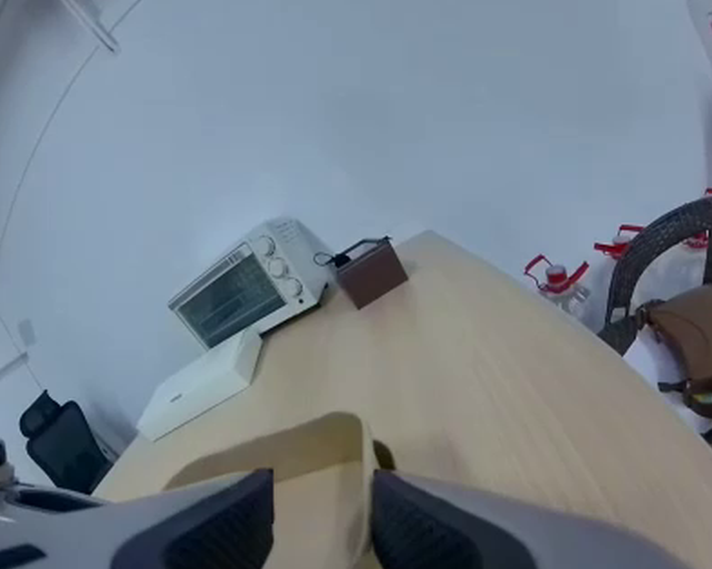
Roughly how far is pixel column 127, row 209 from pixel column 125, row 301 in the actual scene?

Around 426 millimeters.

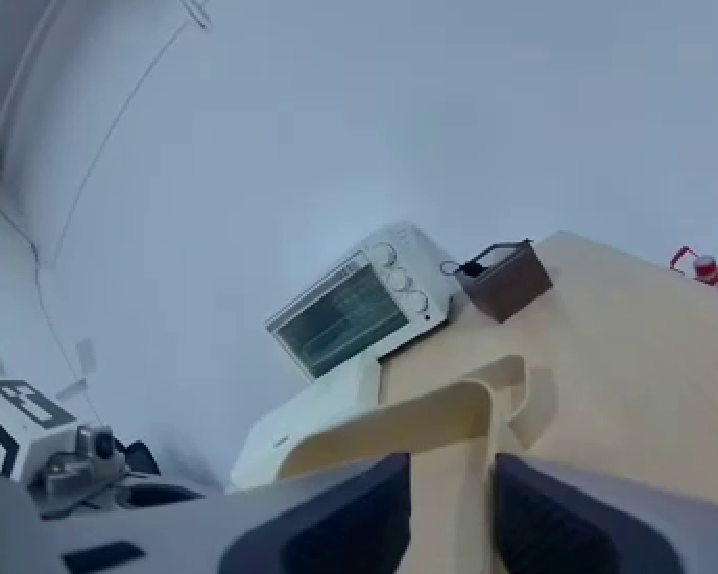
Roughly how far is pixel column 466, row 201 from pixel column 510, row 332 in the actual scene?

Around 492 millimeters.

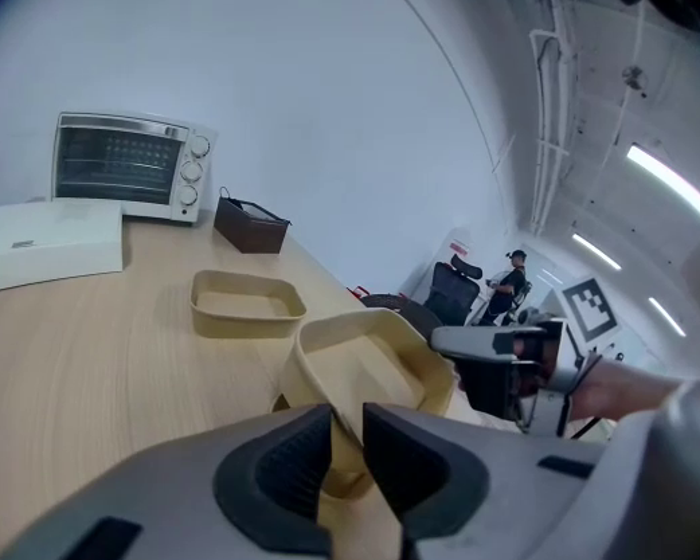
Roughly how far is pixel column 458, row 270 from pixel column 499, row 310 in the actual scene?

Around 1551 millimeters.

